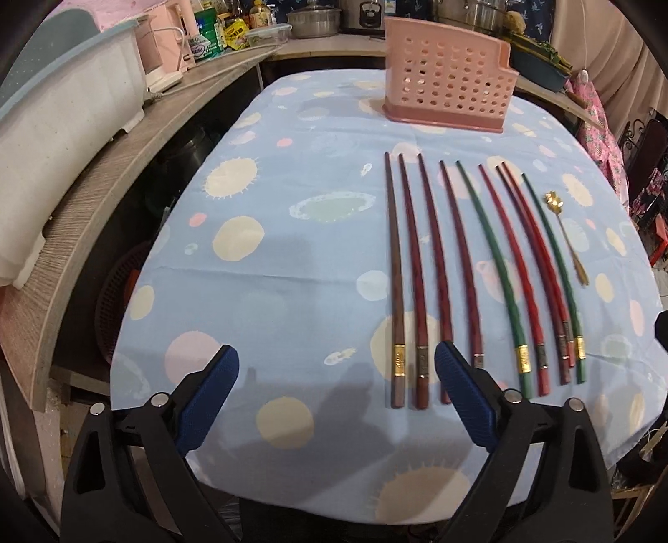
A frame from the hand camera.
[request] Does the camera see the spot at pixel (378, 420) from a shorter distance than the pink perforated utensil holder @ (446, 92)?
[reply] yes
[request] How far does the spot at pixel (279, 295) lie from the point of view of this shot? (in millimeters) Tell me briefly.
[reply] The spot at pixel (279, 295) sits 179 mm from the camera.
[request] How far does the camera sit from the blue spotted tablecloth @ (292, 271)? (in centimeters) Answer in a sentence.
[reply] The z-distance from the camera to the blue spotted tablecloth @ (292, 271) is 18.8 cm.
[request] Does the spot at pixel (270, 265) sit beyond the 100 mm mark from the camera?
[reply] yes
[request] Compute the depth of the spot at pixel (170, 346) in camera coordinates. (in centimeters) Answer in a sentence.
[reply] The spot at pixel (170, 346) lies at roughly 16.1 cm from the camera.
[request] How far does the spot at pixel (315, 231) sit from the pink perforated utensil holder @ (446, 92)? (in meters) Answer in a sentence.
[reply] Going straight from the pink perforated utensil holder @ (446, 92) to the spot at pixel (315, 231) covers 0.255 m.
